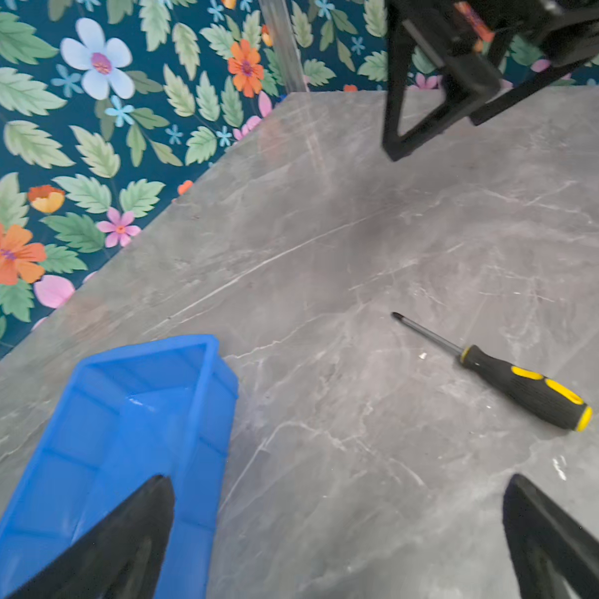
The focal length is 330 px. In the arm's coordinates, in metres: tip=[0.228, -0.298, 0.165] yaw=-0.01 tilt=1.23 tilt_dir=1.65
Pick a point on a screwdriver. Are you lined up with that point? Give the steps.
Screwdriver: pixel (517, 383)
Going straight down, the gripper lands at: (403, 569)
Error right in the image ≈ 0.096 m
Error up in the image ≈ 0.092 m
Image right, in the arm's axes = (cos(yaw), sin(yaw)) = (cos(-0.01), sin(-0.01)) = (1.000, -0.010)
Image up, in the arm's axes = (-sin(yaw), cos(yaw)) = (0.010, 1.000)
Move = error right × image right + error up × image up = 0.096 × (1.000, -0.010) + 0.092 × (0.010, 1.000) = (0.097, 0.091) m
New position = tip + move = (0.228, -0.298) + (0.097, 0.091) = (0.325, -0.207) m
Distance to move = √(0.097² + 0.091²) = 0.133 m
Lined up (within 0.02 m)? 0.133 ≥ 0.02, so no
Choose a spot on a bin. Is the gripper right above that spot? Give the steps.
Bin: pixel (128, 431)
Going straight down, the gripper lands at: (403, 569)
Error right in the image ≈ -0.236 m
Error up in the image ≈ 0.105 m
Image right, in the arm's axes = (cos(yaw), sin(yaw)) = (cos(-0.01), sin(-0.01)) = (1.000, -0.010)
Image up, in the arm's axes = (-sin(yaw), cos(yaw)) = (0.010, 1.000)
Move = error right × image right + error up × image up = -0.236 × (1.000, -0.010) + 0.105 × (0.010, 1.000) = (-0.235, 0.107) m
New position = tip + move = (0.228, -0.298) + (-0.235, 0.107) = (-0.007, -0.191) m
Distance to move = √((-0.235)² + 0.107²) = 0.258 m
Lined up (within 0.02 m)? 0.258 ≥ 0.02, so no
